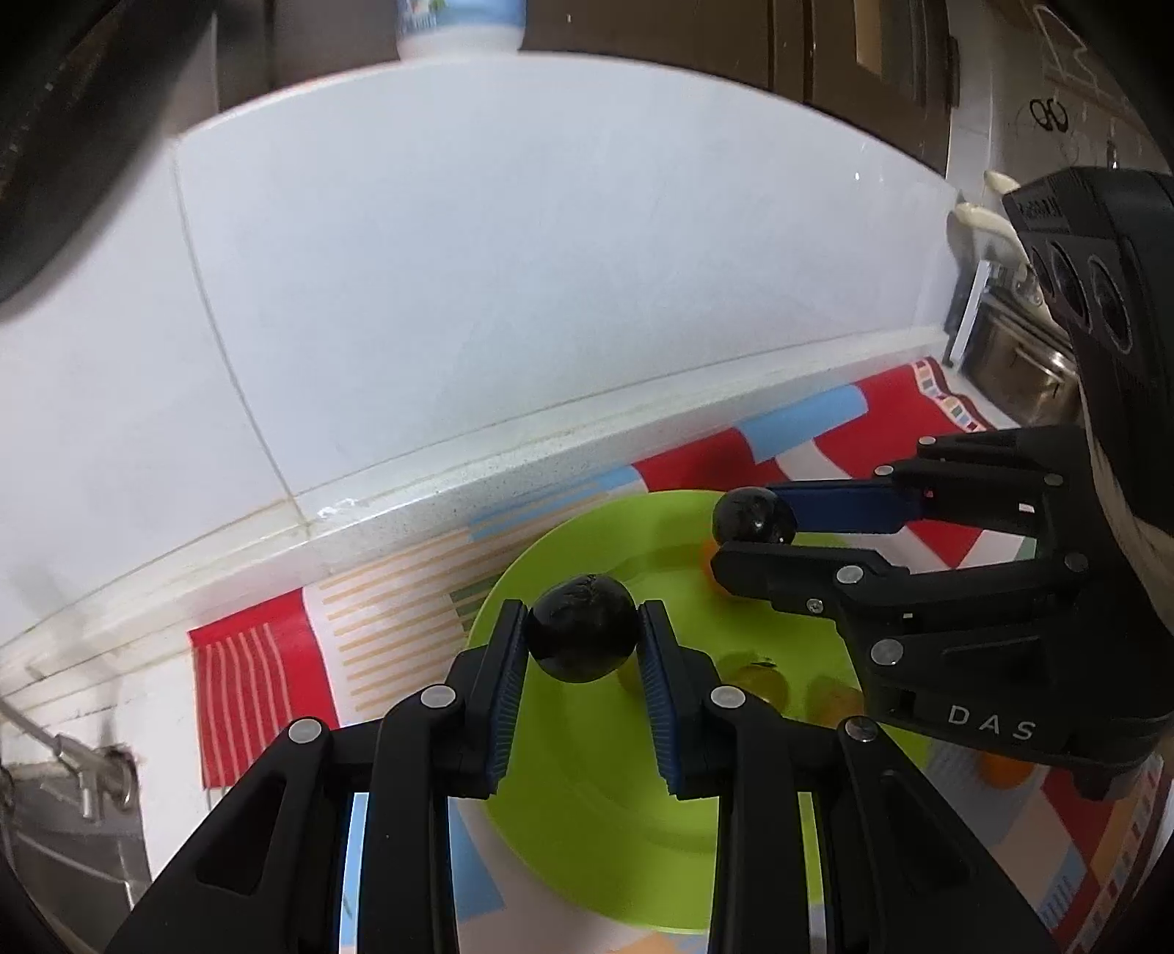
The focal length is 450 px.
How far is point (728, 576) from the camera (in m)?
0.129
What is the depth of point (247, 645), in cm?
18.4
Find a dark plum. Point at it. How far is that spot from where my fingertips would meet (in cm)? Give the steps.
Where the fingertips would meet: at (580, 615), depth ≈ 13.1 cm
Dark plum: at (584, 635), depth ≈ 10.0 cm
Forward = object depth - fingertip depth = 10.0 - 13.1 = -3.1 cm
Right of the fingertips ≈ 0.1 cm
Down from the fingertips ≈ -0.3 cm
Total distance = √(forward² + right² + down²) = √((-3.1)² + 0.1² + (-0.3)²) = 3.1 cm
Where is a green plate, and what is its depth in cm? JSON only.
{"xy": [588, 800], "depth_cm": 14.5}
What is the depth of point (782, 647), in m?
0.195
